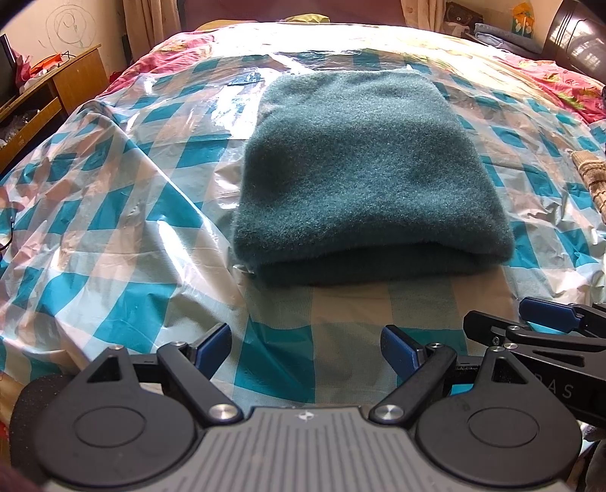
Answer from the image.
How far from the blue-and-white checked plastic sheet at (125, 235) is the dark green fleece garment at (364, 174) in centimeters?
21.3
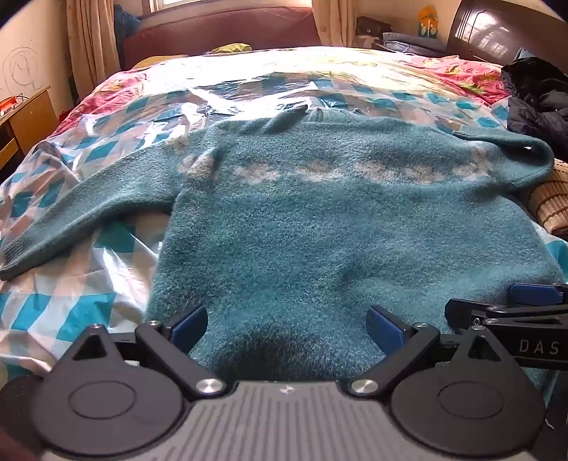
How far from the teal knit sweater at (320, 213) is the blue-and-white checkered plastic sheet at (89, 312) in centimeters?
23.7
